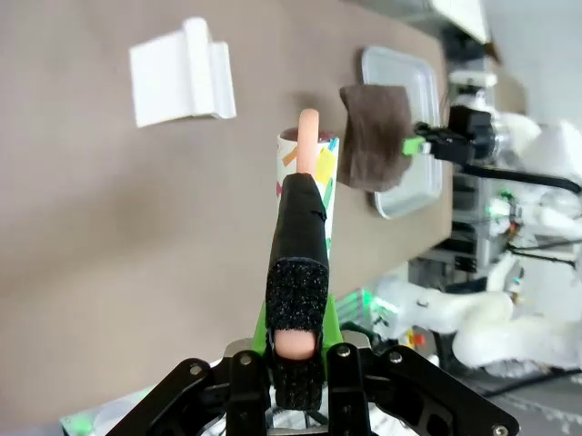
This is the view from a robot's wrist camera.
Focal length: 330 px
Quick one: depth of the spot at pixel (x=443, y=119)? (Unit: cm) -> 84.3
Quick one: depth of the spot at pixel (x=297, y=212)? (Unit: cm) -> 13.0
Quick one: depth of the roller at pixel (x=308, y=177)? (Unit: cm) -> 16.3
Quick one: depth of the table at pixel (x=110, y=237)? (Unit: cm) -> 35.6
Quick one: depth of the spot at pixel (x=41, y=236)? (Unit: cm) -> 29.8
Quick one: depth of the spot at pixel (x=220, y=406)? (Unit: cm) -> 10.2
